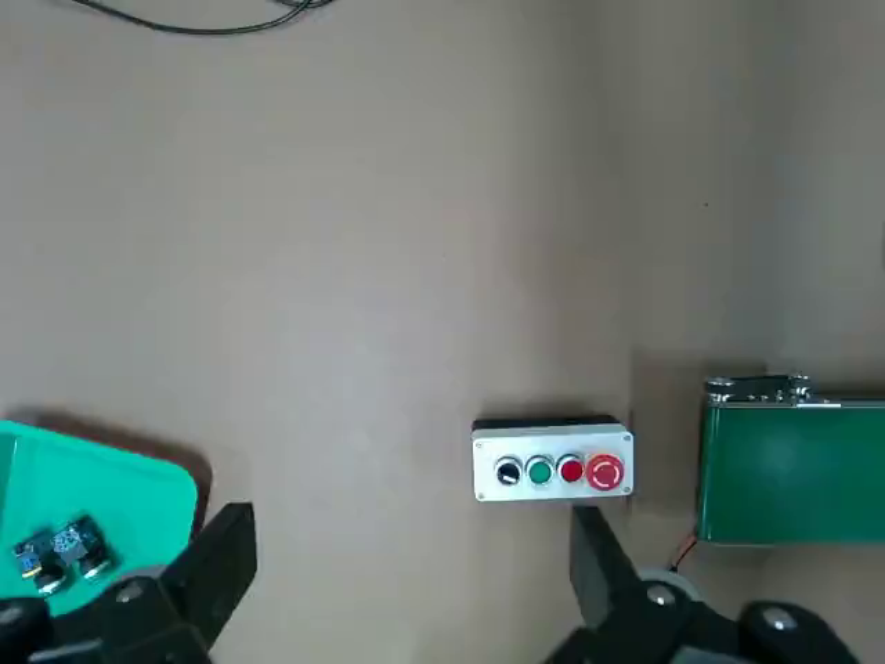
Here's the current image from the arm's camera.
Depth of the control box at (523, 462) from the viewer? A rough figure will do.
about 57 centimeters
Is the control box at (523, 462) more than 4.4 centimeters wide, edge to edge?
yes
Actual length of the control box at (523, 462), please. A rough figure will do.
about 17 centimeters
